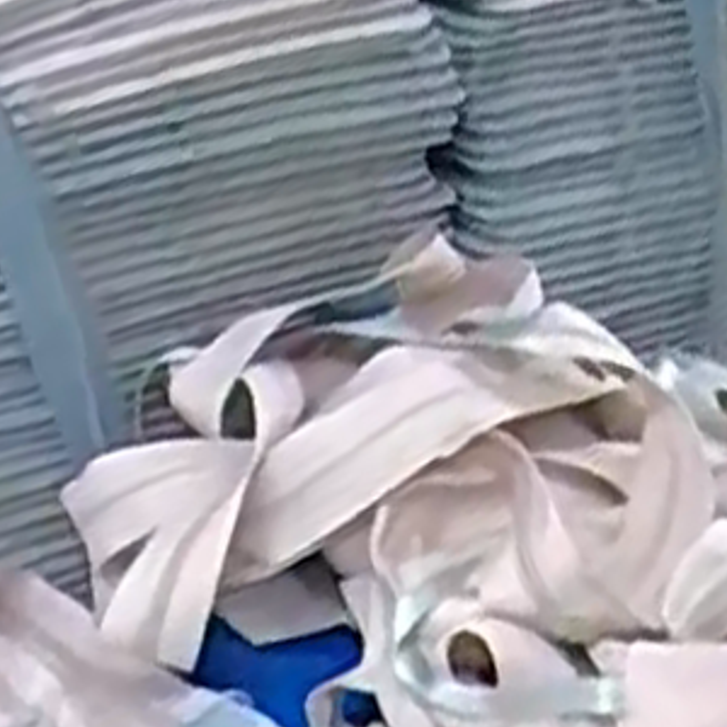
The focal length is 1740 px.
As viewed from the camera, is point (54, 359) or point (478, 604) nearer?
point (478, 604)

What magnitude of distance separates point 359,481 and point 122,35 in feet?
0.704

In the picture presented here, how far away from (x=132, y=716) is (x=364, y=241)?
26.1 cm

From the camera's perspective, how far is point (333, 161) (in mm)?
816

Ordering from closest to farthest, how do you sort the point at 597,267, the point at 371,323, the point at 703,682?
the point at 703,682 < the point at 371,323 < the point at 597,267

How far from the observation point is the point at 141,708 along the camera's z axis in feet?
2.353

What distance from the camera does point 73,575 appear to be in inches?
31.69

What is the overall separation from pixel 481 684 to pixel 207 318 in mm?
244

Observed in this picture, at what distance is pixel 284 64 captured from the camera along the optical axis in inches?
30.97

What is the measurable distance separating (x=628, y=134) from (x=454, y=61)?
0.372ft

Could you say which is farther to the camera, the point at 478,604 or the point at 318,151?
the point at 318,151

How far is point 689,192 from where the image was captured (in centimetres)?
93.4

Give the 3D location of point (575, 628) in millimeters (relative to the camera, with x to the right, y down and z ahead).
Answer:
(77, 96, 647)

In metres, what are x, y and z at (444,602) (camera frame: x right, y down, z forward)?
(0.029, 0.087, 0.647)

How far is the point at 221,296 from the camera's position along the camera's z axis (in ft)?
2.641

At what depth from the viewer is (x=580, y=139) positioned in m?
0.888

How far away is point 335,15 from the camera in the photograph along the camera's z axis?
796 mm

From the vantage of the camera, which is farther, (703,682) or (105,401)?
(105,401)

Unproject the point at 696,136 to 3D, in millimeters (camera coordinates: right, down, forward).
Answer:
(177, -120, 924)

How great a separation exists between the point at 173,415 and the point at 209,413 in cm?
2.4

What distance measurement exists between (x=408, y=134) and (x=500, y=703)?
30.9cm

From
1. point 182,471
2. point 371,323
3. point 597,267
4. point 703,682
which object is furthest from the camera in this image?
point 597,267

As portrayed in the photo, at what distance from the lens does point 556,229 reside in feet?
2.945
